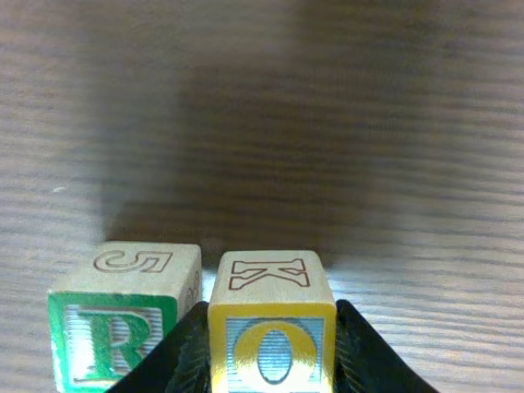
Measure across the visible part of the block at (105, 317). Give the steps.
True size: about 3.0 cm
Endpoints: (49, 317), (180, 317)
Apparent size = 180 - 49 = 131 px
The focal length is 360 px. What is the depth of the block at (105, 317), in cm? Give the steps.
Distance from the camera = focal length * true size / apparent size = 360 * 3.0 / 131 = 8.2 cm
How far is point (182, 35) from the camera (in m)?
0.093
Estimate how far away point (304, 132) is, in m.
0.100
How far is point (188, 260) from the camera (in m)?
0.099
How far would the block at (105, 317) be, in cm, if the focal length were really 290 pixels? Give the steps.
Distance from the camera = focal length * true size / apparent size = 290 * 3.0 / 131 = 6.6 cm
